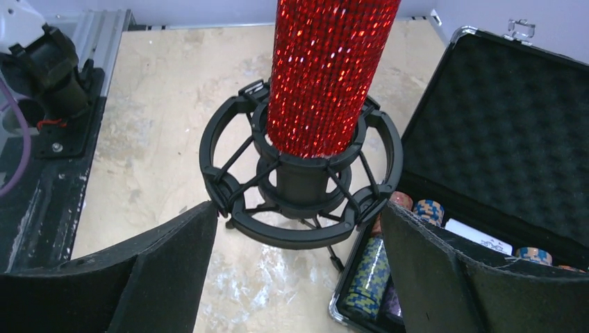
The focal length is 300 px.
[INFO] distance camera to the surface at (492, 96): 13.8 in
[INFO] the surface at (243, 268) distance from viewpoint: 15.6 in
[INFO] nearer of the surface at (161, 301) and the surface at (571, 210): the surface at (161, 301)
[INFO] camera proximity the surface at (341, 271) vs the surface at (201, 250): the surface at (201, 250)
